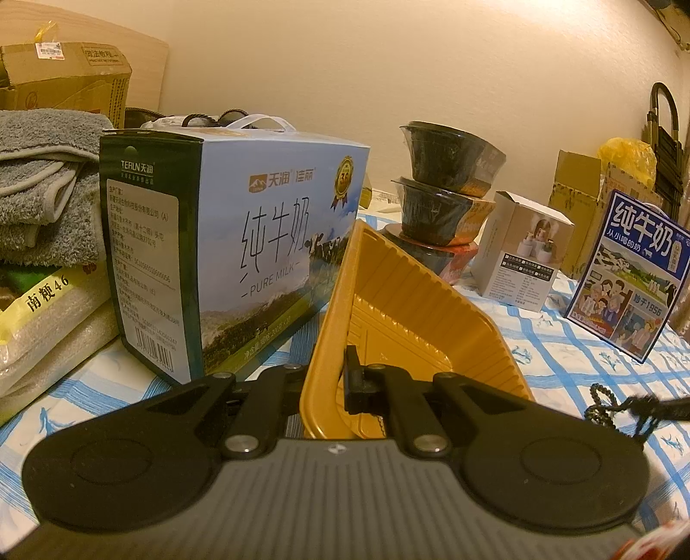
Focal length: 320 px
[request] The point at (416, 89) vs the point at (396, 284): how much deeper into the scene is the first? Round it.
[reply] 73 cm.
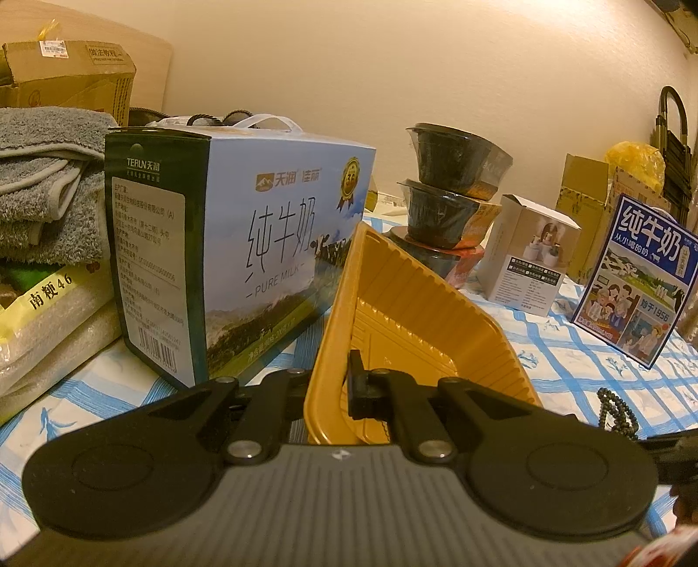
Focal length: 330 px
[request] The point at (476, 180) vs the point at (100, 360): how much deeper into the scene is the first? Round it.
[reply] 19 cm.
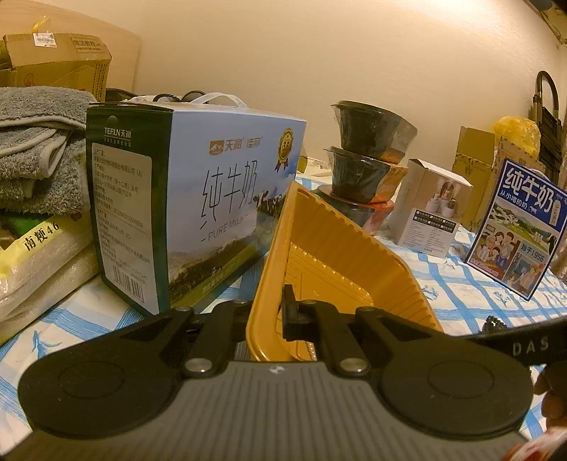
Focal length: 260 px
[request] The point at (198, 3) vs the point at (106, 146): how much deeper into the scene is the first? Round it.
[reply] 72 cm.
